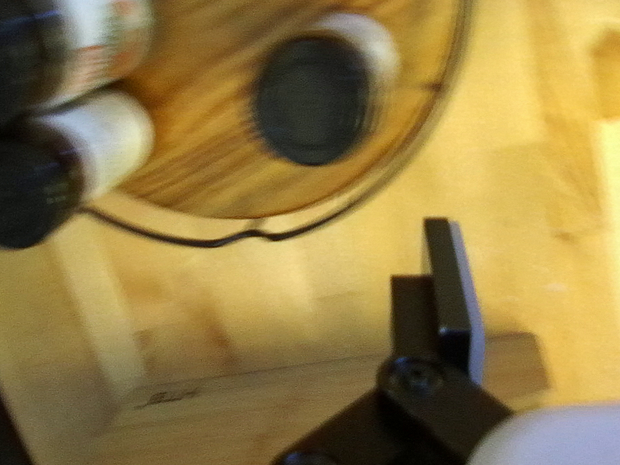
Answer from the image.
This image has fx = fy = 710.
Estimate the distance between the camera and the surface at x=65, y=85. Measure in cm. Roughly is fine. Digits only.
25

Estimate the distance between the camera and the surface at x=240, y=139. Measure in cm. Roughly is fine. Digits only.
35

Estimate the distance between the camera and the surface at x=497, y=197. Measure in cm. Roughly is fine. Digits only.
37

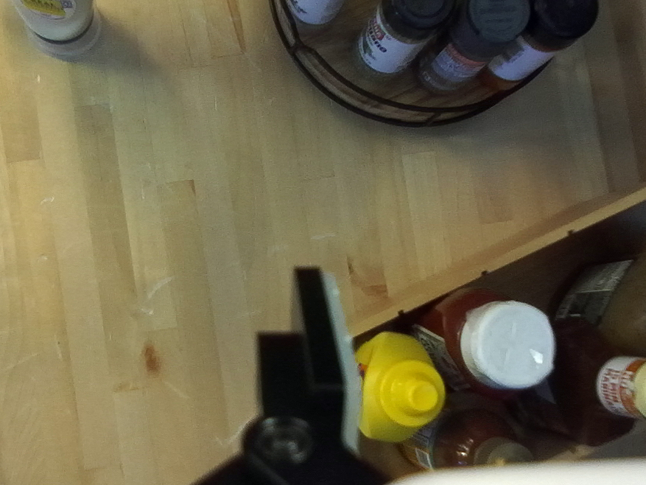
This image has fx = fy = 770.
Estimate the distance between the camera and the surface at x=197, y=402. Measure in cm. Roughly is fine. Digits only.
58

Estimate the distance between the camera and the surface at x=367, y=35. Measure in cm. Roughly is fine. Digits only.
57

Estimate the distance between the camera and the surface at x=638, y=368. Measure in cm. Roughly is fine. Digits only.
46

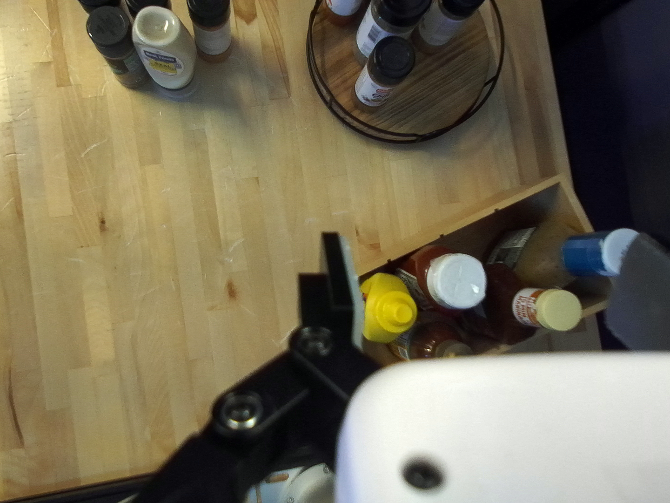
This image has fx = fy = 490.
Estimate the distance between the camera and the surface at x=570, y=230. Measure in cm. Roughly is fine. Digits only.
51

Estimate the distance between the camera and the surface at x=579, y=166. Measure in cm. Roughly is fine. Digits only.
89

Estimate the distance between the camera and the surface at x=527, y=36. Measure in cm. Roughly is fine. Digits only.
67

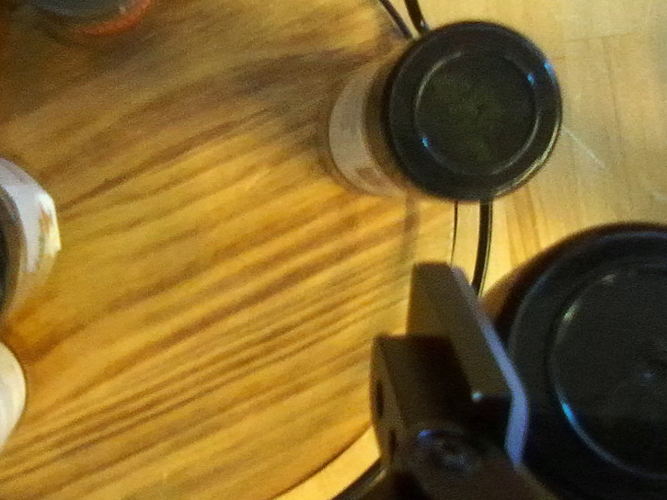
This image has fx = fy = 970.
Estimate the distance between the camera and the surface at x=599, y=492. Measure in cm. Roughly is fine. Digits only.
14

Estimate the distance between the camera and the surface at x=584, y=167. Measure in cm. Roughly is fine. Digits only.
39

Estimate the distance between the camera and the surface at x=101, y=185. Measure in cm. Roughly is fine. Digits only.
33

